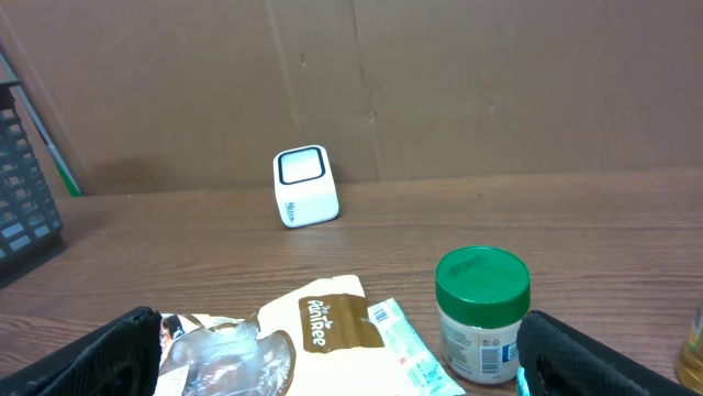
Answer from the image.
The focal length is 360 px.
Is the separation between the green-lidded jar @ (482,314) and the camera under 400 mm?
Yep
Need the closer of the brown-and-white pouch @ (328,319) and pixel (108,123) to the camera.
The brown-and-white pouch @ (328,319)
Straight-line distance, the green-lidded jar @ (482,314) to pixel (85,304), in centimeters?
~49.1 cm
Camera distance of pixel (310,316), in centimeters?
~30.7 cm
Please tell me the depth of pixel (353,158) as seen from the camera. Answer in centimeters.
~64.8 cm
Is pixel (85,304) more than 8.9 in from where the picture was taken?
Yep
